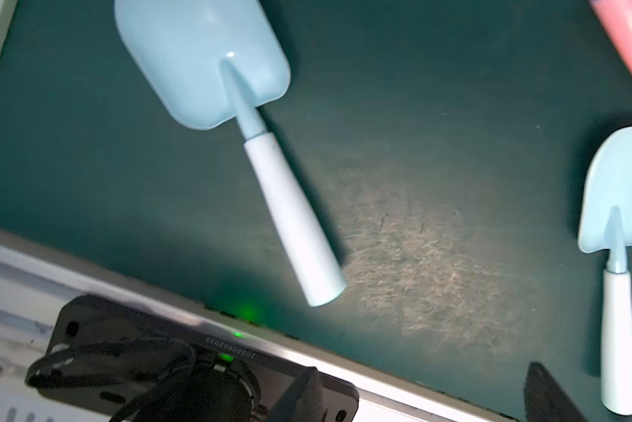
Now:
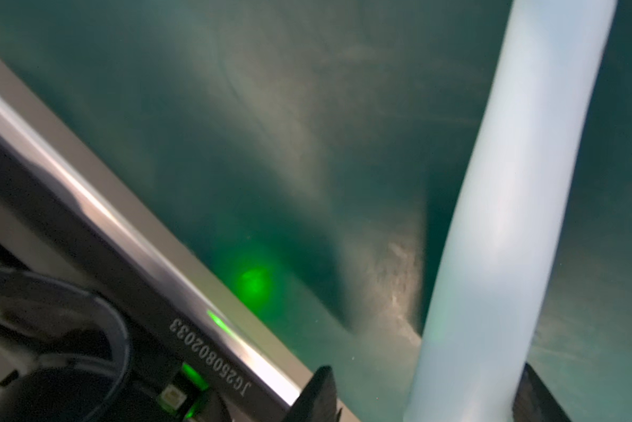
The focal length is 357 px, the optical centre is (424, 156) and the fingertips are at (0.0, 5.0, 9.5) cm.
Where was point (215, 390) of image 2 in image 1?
[238, 359]
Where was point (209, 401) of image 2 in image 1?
[234, 364]
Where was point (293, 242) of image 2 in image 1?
[254, 288]
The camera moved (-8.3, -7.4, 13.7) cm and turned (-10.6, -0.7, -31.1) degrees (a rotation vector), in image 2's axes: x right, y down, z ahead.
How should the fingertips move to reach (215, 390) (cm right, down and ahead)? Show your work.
Same point in image 1: (238, 359)
Lens distortion: small
Corrected for the turn = (238, 359) rotated by (10.6, 0.7, 31.1) degrees = (197, 169)
Shift in y = 169 − 390 = -221 px
Pixels from centre = 169 − 156 = 13 px
Depth = (focal length × move down − pixels from centre × move ahead) / shift = (357 × (-7.4) − 13 × 13.7) / (-221) = (-2641.8 − 178.1) / (-221) = -2819.9 / (-221) = 12.8 cm
Right of the camera ≈ -7.6 cm
Down from the camera ≈ 7.9 cm
Offset = (right, down, depth) − fingertips = (-7.6, 7.9, 12.8) − (0.0, 5.0, 9.5) = (-7.6, 2.9, 3.3) cm
Between the fingers? no
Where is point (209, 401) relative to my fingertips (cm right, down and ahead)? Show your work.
Same point in image 1: (234, 364)
Lens distortion: small
Corrected for the turn = (234, 364) rotated by (10.6, 0.7, 31.1) degrees = (192, 171)
Shift in y = 171 − 401 = -230 px
Pixels from centre = 171 − 156 = 15 px
Depth = (focal length × move down − pixels from centre × move ahead) / shift = (357 × (-7.4) − 15 × 13.7) / (-230) = (-2641.8 − 205.5) / (-230) = -2847.3 / (-230) = 12.4 cm
Right of the camera ≈ -7.5 cm
Down from the camera ≈ 8.0 cm
Offset = (right, down, depth) − fingertips = (-7.5, 8.0, 12.4) − (0.0, 5.0, 9.5) = (-7.5, 3.0, 2.9) cm
Between the fingers? no
